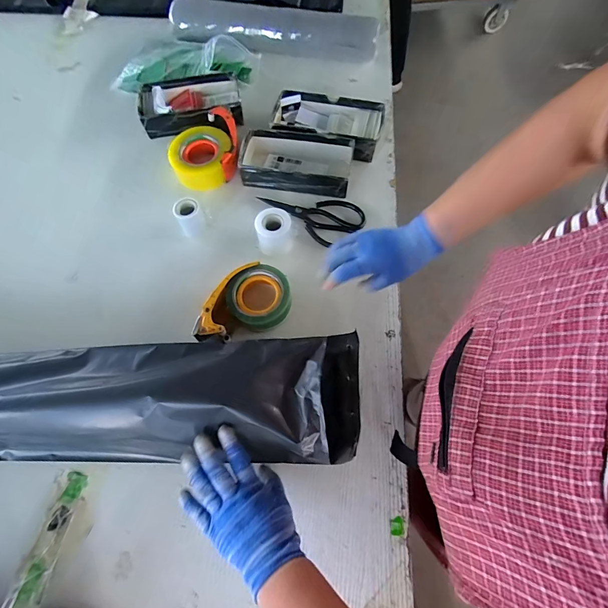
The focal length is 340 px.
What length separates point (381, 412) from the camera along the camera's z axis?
1.674ft

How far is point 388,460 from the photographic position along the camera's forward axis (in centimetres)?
48.3

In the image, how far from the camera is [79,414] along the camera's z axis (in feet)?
1.412

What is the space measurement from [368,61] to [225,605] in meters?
1.035

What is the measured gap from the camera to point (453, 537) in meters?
0.255

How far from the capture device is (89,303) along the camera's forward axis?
603mm

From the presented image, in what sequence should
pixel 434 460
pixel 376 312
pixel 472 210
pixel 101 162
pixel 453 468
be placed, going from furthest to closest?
pixel 101 162 > pixel 376 312 > pixel 472 210 > pixel 434 460 > pixel 453 468

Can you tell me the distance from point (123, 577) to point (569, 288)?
0.576 metres

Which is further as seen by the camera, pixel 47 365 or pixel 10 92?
pixel 10 92

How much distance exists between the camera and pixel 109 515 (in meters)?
0.450

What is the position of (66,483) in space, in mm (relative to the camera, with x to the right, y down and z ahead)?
(-327, 247, 465)

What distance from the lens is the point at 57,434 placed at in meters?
0.441

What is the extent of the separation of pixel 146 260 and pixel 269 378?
0.400 meters

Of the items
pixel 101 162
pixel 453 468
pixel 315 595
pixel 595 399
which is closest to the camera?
pixel 595 399

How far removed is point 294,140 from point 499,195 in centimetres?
41.9

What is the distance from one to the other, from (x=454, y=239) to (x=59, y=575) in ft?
2.172

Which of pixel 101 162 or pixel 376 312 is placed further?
pixel 101 162

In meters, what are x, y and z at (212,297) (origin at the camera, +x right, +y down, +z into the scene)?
(-0.141, -0.010, 0.520)

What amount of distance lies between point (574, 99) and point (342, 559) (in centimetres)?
58.1

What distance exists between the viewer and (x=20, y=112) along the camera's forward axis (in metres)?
0.704

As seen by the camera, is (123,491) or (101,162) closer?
(123,491)

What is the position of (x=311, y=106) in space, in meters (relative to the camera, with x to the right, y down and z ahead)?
(0.016, -0.413, 0.706)

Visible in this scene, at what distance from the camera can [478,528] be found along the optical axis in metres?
0.235
